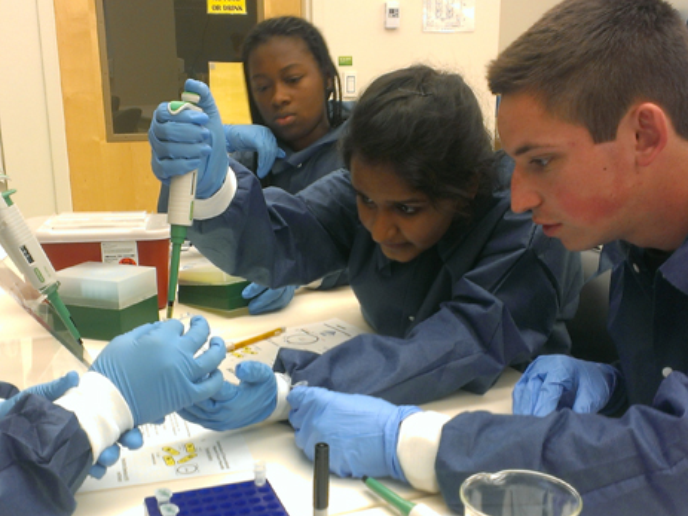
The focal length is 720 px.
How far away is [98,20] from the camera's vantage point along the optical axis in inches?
111

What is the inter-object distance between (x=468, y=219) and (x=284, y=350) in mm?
403

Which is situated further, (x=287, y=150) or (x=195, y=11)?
(x=195, y=11)

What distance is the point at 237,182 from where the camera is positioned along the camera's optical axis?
134 centimetres

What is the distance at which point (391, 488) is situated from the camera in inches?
32.8

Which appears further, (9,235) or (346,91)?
(346,91)

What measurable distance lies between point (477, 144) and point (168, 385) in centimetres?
68

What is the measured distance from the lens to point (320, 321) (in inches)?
57.6

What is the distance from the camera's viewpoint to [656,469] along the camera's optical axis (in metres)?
0.72

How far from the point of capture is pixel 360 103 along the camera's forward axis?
4.11 ft

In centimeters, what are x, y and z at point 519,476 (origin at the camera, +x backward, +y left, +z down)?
(-63, -15, 19)

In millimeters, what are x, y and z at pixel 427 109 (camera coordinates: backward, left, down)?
(-1182, -136, -243)

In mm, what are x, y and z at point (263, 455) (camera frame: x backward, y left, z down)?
(-914, 101, 250)

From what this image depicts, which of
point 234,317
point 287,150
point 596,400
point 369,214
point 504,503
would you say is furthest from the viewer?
point 287,150

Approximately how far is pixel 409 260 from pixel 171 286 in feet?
1.45

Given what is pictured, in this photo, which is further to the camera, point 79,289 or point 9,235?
point 79,289

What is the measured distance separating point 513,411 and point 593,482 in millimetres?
300

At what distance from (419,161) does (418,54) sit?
2.25 metres

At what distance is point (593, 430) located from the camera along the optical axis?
30.1 inches

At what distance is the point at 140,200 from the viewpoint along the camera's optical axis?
303 centimetres

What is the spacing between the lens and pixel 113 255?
143 cm

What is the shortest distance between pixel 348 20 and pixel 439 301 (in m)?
2.14

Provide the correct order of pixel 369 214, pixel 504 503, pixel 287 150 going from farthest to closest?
1. pixel 287 150
2. pixel 369 214
3. pixel 504 503
